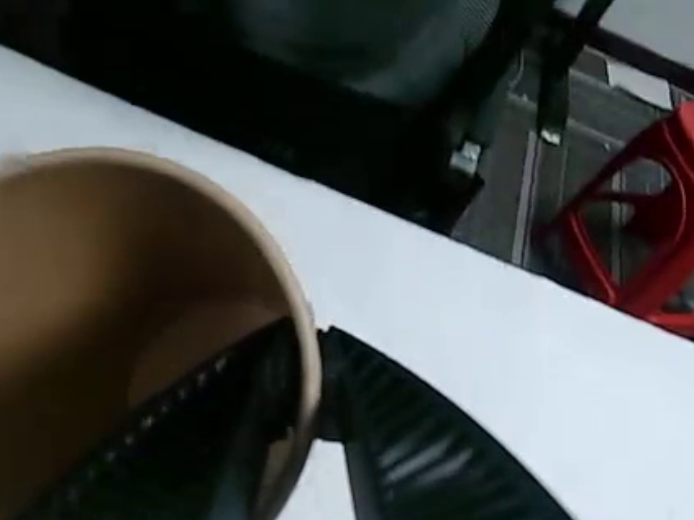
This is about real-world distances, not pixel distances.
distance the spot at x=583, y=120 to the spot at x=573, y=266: 21.7 inches
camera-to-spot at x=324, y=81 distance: 29.0 inches
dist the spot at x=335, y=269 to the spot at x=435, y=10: 11.2 inches
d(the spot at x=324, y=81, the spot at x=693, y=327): 45.2 inches
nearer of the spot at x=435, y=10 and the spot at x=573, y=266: the spot at x=435, y=10
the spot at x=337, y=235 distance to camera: 21.3 inches
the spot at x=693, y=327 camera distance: 61.4 inches
